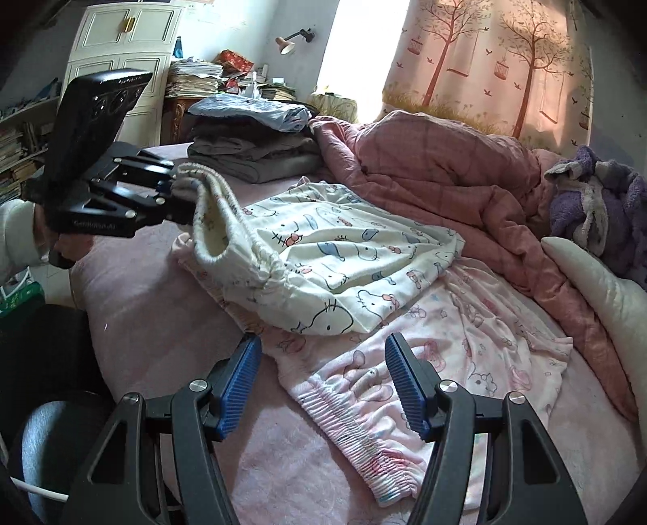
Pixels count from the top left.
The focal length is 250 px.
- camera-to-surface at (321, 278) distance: 7.7 in.
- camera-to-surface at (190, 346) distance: 5.7 in.
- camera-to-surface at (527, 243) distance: 13.4 in.
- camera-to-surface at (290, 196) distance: 14.0 in.
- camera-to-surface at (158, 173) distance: 6.6 in.
